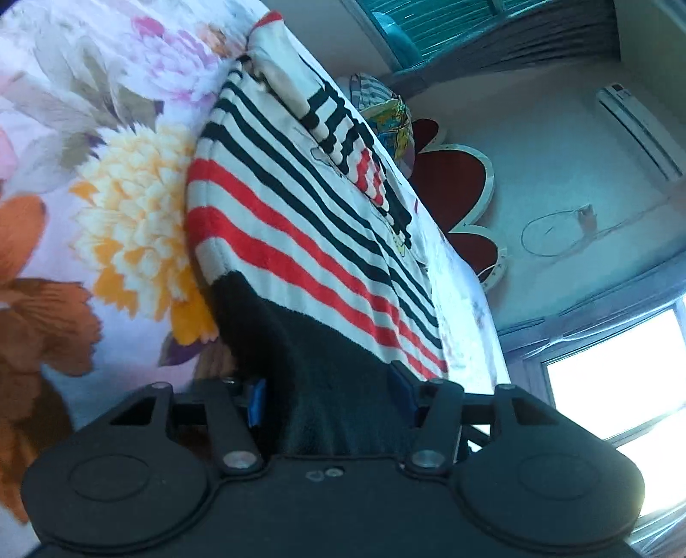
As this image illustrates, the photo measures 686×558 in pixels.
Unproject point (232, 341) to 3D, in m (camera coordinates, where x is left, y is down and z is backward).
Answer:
(0.045, 0.021, -0.130)

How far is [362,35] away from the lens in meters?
1.470

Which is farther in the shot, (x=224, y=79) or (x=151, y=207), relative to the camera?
(x=224, y=79)

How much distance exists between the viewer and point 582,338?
1.129m

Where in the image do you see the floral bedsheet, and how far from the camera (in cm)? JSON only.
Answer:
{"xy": [107, 206], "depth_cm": 8.7}

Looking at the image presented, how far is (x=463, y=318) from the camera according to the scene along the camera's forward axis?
2.506 feet

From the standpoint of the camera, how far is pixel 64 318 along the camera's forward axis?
0.228ft

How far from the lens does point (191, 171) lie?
5.32 inches

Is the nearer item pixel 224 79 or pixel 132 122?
pixel 132 122

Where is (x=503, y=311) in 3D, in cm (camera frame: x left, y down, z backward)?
(-81.3, 9.6, -138.9)

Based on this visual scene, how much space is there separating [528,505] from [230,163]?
0.618 feet

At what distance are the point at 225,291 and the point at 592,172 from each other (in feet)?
6.526

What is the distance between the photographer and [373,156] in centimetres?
49.7

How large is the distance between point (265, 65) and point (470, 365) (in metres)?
0.660

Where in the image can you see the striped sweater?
(300, 223)

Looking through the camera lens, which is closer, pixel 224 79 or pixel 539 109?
pixel 224 79

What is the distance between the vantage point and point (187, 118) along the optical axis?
0.453 ft

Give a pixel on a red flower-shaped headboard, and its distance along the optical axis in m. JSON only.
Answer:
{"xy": [455, 193], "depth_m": 1.687}

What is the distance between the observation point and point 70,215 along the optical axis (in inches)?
2.85

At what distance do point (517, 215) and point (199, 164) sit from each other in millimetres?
1749
